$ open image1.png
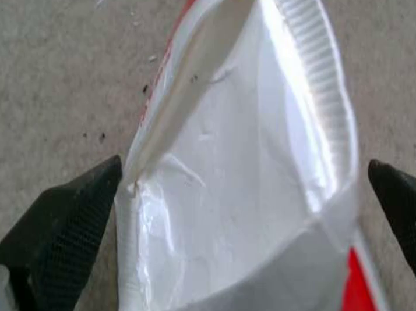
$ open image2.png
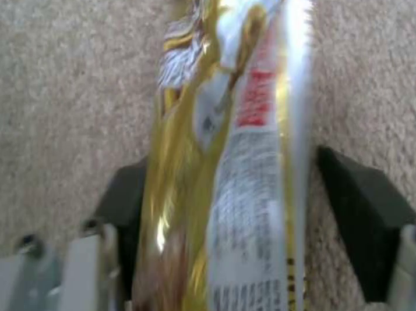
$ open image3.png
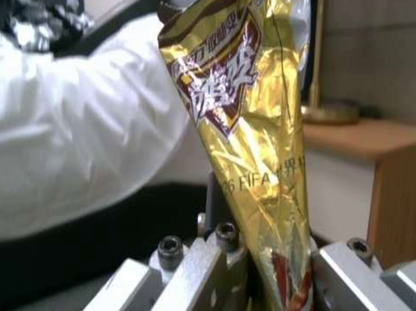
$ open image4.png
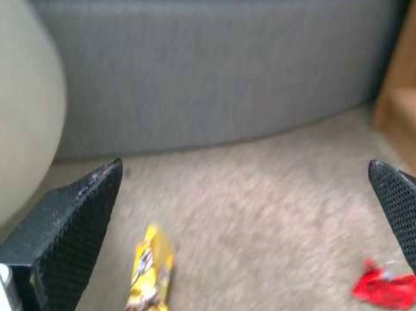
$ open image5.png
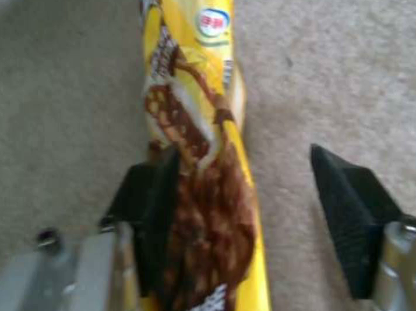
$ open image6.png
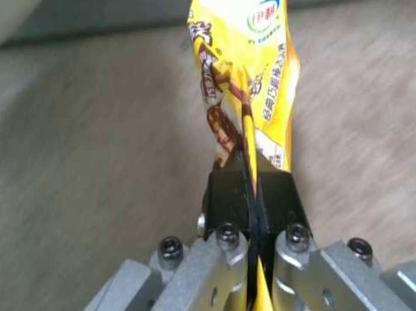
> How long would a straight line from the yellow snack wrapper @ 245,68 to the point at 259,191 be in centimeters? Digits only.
4.6
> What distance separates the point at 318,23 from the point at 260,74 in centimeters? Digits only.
18.3
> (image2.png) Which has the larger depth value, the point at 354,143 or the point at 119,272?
point at 354,143
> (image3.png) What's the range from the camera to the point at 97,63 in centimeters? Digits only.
53.0
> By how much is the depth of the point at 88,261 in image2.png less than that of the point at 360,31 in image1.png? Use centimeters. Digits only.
10.5
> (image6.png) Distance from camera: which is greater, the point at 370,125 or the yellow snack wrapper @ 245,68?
point at 370,125
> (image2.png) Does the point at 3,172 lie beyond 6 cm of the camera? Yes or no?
yes
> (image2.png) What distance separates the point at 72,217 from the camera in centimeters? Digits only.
12.7
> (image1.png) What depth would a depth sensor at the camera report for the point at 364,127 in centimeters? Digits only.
14.9
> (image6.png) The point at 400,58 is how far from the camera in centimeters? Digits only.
24.1
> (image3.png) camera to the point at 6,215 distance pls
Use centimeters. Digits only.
49.3
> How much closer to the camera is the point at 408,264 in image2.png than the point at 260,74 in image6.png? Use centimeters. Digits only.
5.3
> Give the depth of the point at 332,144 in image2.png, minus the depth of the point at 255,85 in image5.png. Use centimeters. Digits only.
-7.3
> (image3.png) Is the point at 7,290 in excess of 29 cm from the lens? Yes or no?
yes
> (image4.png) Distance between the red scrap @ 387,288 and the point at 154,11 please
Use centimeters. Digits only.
39.0
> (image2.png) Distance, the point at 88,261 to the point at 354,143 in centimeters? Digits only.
11.4
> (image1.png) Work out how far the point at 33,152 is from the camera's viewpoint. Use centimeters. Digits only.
12.5
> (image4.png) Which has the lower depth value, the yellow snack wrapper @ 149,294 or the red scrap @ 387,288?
yellow snack wrapper
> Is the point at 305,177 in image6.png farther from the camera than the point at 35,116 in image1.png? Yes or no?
yes
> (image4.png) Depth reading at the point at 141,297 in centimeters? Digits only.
29.1
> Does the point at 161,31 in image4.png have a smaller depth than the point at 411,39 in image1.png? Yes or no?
no
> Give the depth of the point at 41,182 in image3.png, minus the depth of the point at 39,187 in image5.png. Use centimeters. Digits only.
33.9
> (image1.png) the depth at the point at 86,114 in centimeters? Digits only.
12.9
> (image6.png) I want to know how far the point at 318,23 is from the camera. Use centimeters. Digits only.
27.9
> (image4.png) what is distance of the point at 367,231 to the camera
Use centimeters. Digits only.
41.5
